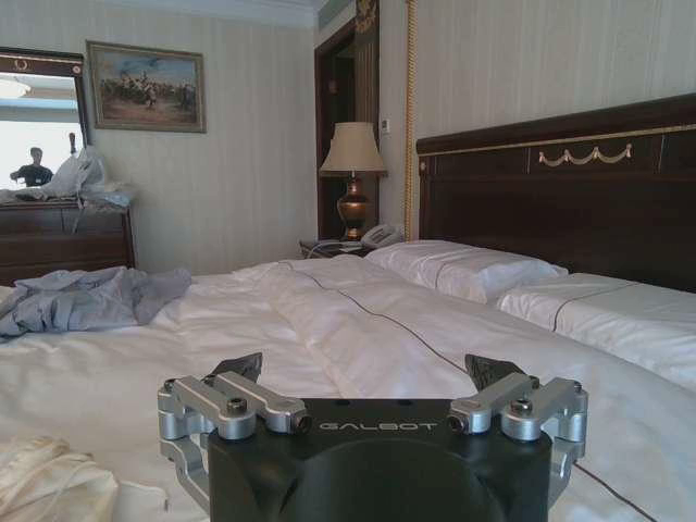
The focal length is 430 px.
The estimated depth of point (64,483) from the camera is 0.5 m.
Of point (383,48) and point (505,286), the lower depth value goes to point (505,286).
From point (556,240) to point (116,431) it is 1.5 m.
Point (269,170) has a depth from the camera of 3.7 m.
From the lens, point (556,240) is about 1.6 m away.
